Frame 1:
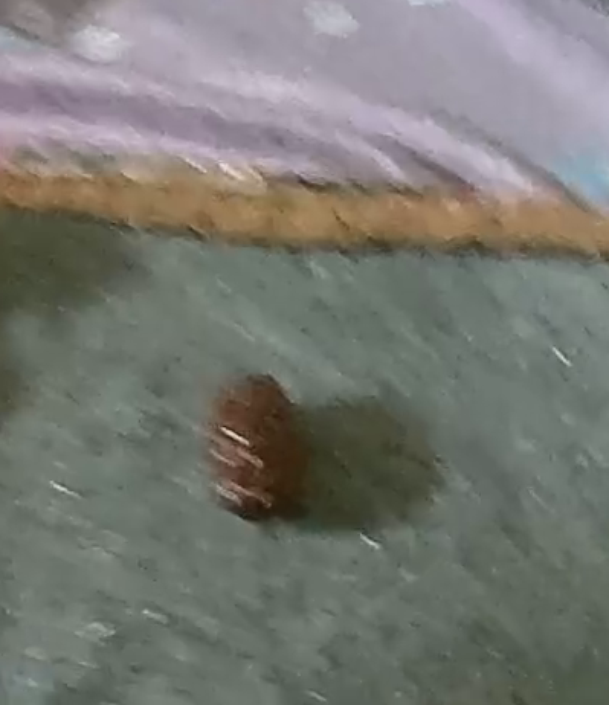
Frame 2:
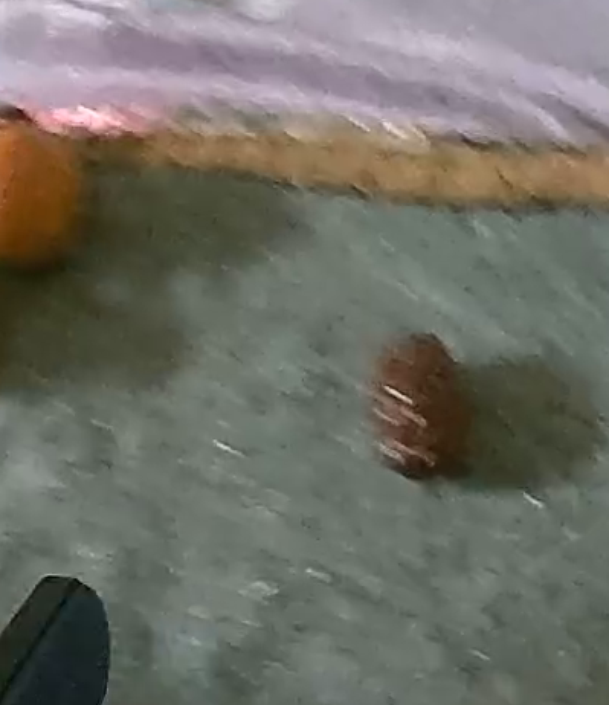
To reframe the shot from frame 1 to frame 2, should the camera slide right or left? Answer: Left
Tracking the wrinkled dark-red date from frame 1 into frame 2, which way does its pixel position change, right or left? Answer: Right
